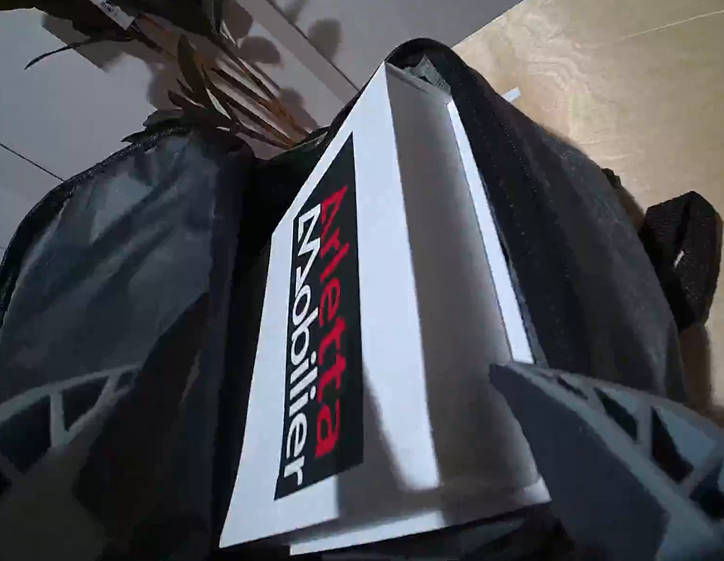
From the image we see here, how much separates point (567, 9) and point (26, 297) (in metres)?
0.447

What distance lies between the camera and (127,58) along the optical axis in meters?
1.351

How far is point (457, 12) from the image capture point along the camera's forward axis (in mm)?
1504

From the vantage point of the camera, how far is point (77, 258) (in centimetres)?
28.9

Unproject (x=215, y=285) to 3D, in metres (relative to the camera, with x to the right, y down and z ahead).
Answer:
(-0.082, 0.004, 0.259)

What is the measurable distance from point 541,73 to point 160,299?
301 millimetres

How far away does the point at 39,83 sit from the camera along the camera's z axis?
5.145ft

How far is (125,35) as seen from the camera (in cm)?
118.0

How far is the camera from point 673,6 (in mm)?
265

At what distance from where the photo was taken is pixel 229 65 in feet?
4.498

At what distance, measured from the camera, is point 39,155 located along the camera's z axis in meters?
1.859

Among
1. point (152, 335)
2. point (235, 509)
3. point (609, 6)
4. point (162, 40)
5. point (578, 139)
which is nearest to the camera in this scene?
point (235, 509)

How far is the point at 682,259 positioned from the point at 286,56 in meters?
1.453

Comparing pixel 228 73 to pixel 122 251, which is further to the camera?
pixel 228 73

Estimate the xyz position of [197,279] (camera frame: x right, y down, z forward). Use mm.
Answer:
(-93, 1, 260)

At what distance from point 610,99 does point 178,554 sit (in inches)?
13.79

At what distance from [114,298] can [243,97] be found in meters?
1.382

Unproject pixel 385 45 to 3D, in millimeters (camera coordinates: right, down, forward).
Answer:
(89, -845, 1589)

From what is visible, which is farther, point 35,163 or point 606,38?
point 35,163

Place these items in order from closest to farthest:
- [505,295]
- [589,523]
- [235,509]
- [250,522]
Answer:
[589,523] → [505,295] → [250,522] → [235,509]

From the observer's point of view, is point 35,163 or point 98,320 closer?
point 98,320

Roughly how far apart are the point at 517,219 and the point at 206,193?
0.201 m

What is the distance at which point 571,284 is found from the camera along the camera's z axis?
13.6 centimetres
